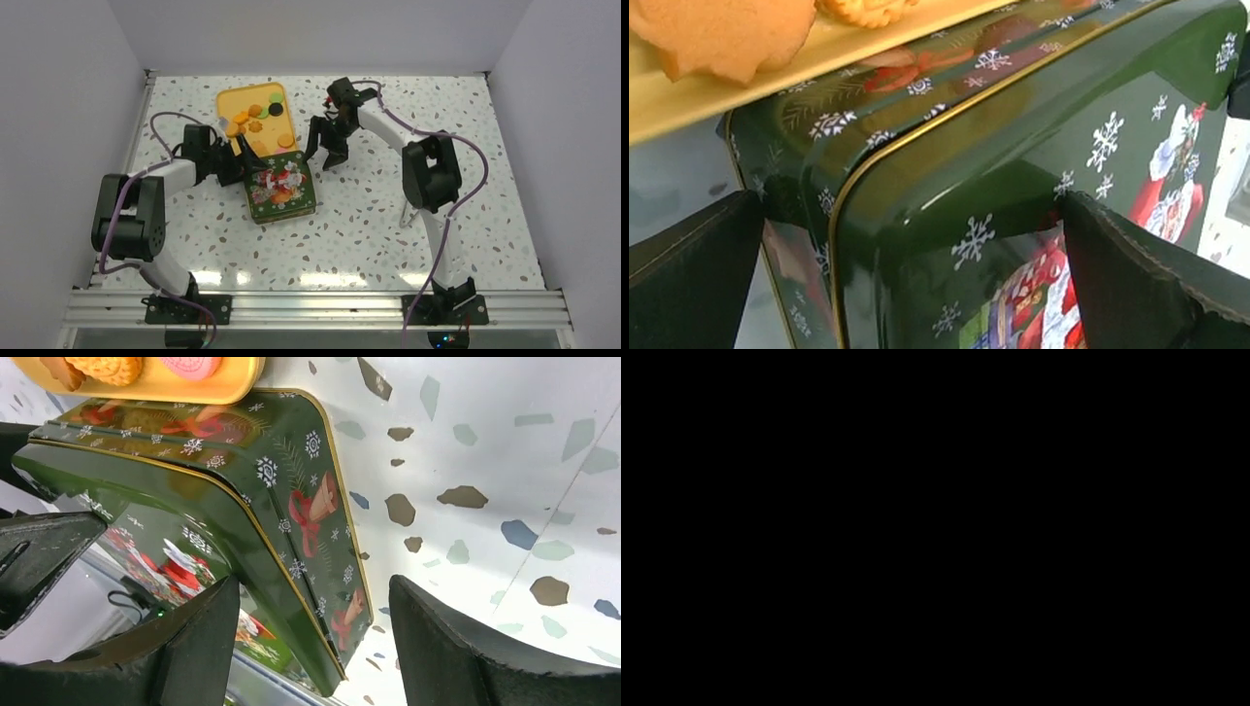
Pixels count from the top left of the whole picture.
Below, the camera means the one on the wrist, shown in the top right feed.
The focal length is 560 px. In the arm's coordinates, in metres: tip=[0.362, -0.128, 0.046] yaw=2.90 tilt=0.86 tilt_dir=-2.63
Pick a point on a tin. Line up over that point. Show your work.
Tin: pixel (1045, 233)
Going straight down, the gripper lands at: (909, 200)
Offset right in the picture: about 0.022 m
Offset up in the picture: about -0.006 m
Picture right, in the arm's axes = (cos(yaw), sin(yaw)) = (cos(2.90), sin(2.90)) = (-0.971, 0.239)
Picture up, in the arm's axes = (-sin(yaw), cos(yaw)) = (-0.239, -0.971)
Move = offset right * picture right + offset up * picture up = 0.022 * (-0.971, 0.239) + (-0.006) * (-0.239, -0.971) = (-0.020, 0.011) m
Goal = tip + move = (0.362, -0.128) + (-0.020, 0.011) = (0.342, -0.117) m
Distance to move = sqrt((-0.020)^2 + 0.011^2) = 0.023 m
Lined up to begin with (within 0.02 m)? 0.023 >= 0.02, so no
